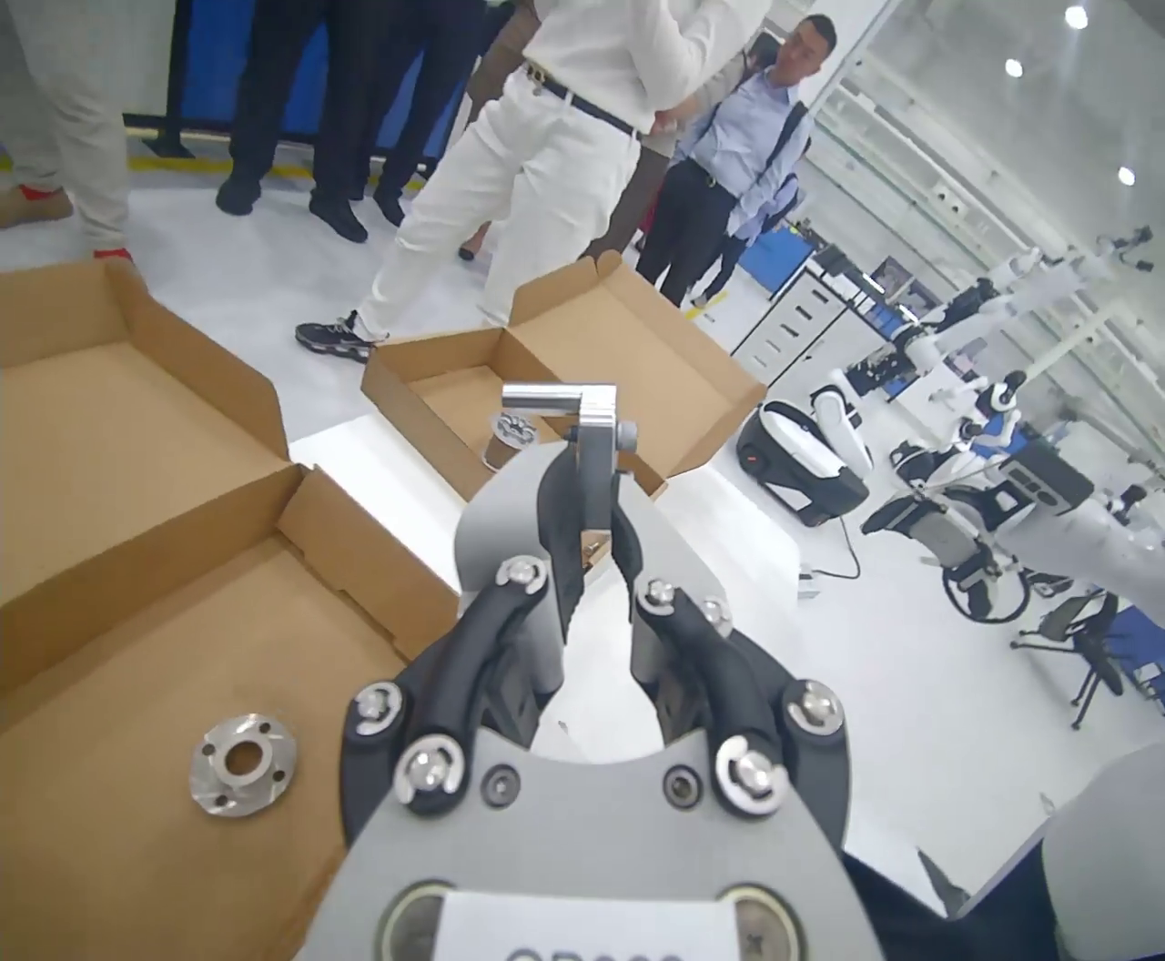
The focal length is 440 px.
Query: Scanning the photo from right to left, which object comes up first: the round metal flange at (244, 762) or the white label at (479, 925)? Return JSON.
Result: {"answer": "the white label"}
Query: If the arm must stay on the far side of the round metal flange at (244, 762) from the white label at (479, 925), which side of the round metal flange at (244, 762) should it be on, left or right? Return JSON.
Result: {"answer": "left"}
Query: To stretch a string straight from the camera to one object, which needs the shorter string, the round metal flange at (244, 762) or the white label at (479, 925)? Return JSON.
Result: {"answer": "the white label"}
